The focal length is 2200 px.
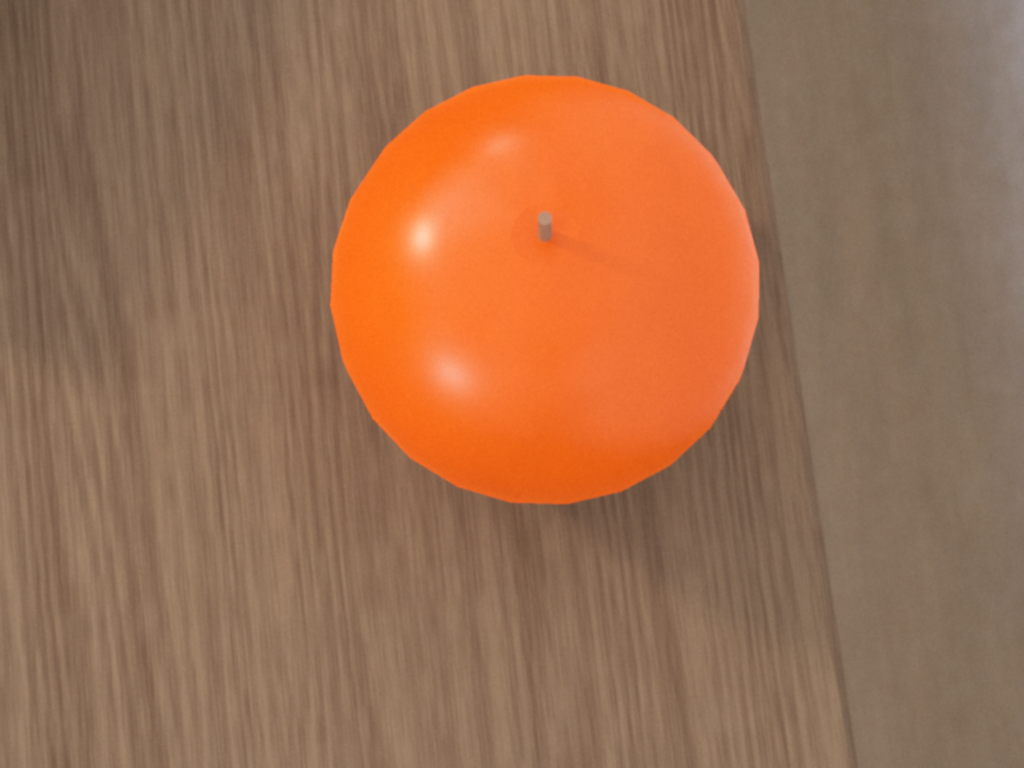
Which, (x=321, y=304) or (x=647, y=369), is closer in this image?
(x=647, y=369)

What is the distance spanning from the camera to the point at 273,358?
467 millimetres

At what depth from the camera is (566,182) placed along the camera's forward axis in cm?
39.5

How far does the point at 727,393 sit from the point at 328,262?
0.100 meters

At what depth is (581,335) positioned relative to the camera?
0.391 m

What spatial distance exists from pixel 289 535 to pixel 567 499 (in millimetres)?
69

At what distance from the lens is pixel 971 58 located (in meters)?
0.606

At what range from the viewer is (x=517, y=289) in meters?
0.391

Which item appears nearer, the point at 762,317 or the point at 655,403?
the point at 655,403

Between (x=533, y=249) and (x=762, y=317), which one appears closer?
(x=533, y=249)

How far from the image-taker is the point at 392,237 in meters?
0.401

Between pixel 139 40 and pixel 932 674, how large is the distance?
407 mm

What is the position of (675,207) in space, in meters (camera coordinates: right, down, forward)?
(0.030, -0.032, 0.399)

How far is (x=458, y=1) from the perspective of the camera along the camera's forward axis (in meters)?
0.484

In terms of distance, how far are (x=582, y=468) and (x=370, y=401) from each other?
4.3 cm

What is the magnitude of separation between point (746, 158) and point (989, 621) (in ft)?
0.807

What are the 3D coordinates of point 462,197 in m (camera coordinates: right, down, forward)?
(-0.009, -0.034, 0.396)

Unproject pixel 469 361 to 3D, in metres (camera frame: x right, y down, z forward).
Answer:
(-0.008, -0.004, 0.394)

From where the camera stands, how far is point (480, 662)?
17.80 inches

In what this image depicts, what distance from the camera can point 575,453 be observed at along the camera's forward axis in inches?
15.85

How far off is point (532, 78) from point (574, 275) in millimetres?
49
